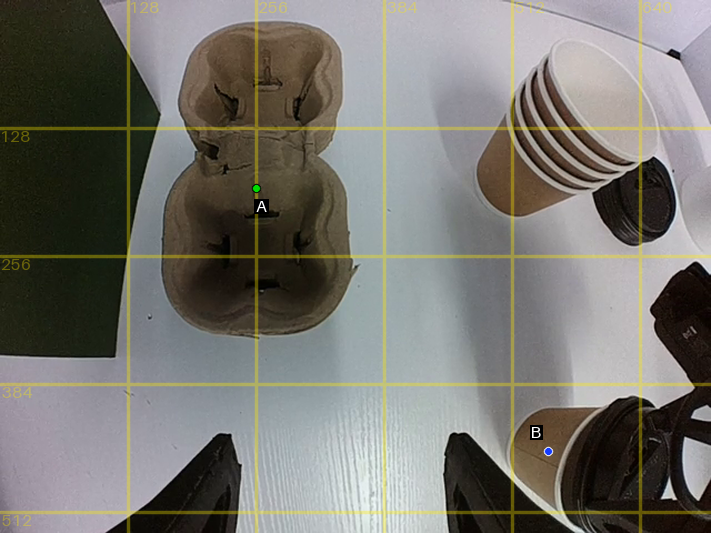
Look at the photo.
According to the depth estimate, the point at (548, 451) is 19.5 cm from the camera.
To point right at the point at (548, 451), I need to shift 12.9 cm to the right and 10.5 cm down.
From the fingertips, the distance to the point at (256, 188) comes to 17.1 cm.
